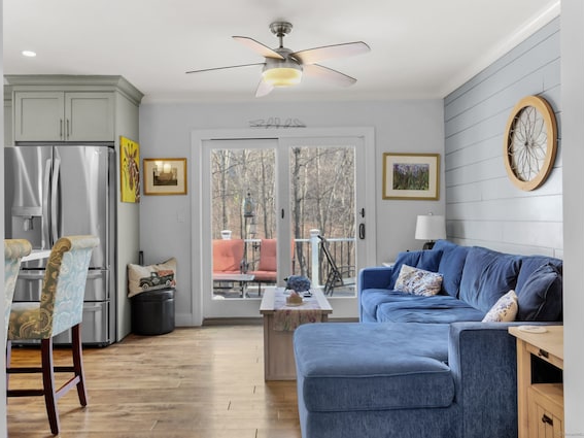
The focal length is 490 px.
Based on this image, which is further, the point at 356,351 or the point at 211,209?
the point at 211,209

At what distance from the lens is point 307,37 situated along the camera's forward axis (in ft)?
12.1

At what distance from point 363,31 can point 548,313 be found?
7.40 feet

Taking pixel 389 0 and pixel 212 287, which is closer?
pixel 389 0

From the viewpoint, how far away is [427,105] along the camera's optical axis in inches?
211

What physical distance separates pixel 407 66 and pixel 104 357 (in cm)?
365

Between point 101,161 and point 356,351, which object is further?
point 101,161

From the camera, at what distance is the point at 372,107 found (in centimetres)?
537

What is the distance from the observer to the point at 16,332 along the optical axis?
252 cm

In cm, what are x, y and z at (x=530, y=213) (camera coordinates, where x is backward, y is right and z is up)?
(-344, 166, 4)

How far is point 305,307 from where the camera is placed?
353cm

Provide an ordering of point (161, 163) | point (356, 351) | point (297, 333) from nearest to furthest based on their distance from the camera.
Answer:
point (356, 351), point (297, 333), point (161, 163)

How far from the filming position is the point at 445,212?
5.33 m

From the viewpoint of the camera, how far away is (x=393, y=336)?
274cm

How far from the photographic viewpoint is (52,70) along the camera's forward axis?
438 centimetres

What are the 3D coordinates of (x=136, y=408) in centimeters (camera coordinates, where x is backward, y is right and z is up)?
(-296, -94, -115)

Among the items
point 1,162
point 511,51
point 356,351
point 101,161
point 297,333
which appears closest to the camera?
point 1,162

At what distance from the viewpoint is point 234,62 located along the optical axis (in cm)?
424

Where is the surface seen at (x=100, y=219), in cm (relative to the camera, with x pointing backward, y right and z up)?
(-447, -175, 0)

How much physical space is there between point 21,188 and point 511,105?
13.6 feet

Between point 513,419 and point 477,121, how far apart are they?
9.50 ft

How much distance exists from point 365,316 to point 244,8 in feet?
8.80

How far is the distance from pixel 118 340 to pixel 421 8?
3769 millimetres
